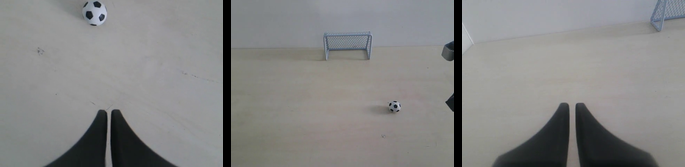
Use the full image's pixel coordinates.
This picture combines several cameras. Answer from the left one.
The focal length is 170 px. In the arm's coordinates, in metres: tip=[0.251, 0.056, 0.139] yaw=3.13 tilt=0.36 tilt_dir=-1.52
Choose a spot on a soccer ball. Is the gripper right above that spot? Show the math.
Soccer ball: pixel (94, 13)
Where the gripper would land: (110, 96)
Gap right in the picture ~ -0.024 m
Gap up in the picture ~ 0.118 m
Picture right, in the arm's axes = (cos(yaw), sin(yaw)) = (cos(3.13), sin(3.13)) = (-1.000, 0.012)
Picture up, in the arm's axes = (-sin(yaw), cos(yaw)) = (-0.012, -1.000)
Move = gap right * picture right + gap up * picture up = -0.024 * (-1.000, 0.012) + 0.118 * (-0.012, -1.000) = (0.023, -0.118) m
New position = tip + move = (0.251, 0.056) + (0.023, -0.118) = (0.274, -0.062) m
Length of the move = sqrt(0.023**2 + (-0.118)**2) = 0.120 m
Lined up (within 0.02 m)? 0.120 >= 0.02, so no
